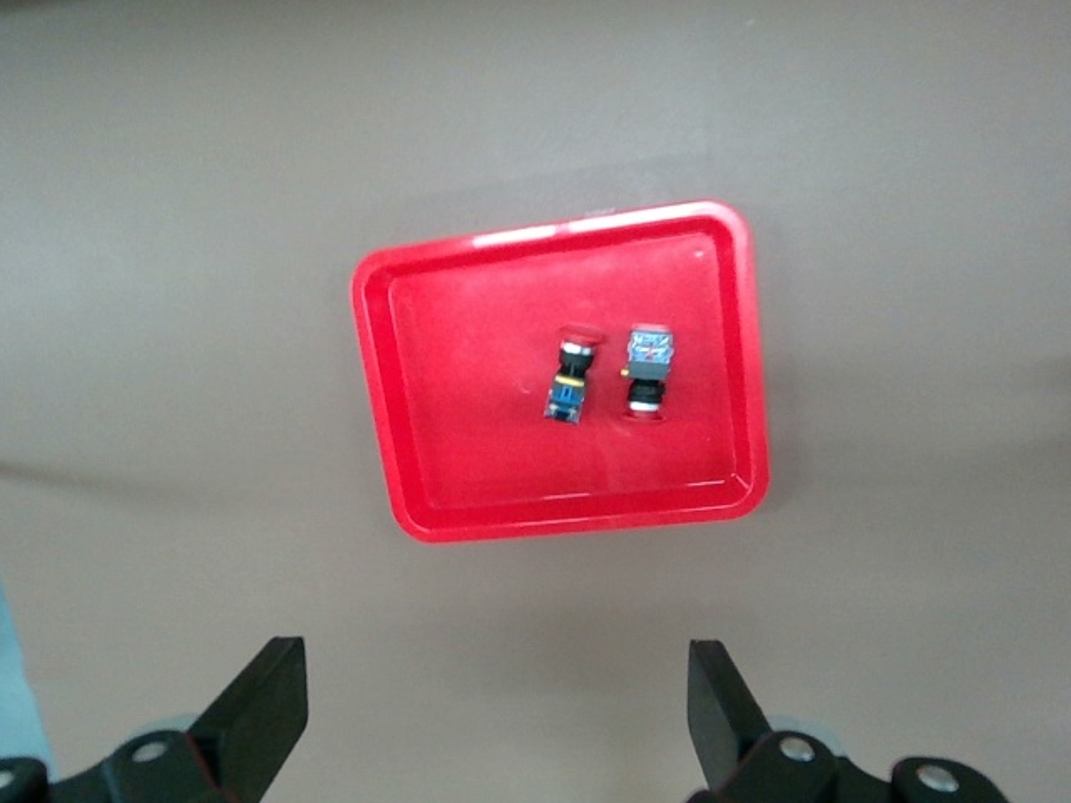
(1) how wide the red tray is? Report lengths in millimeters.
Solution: about 329 mm
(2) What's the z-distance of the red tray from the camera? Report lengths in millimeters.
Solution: about 570 mm
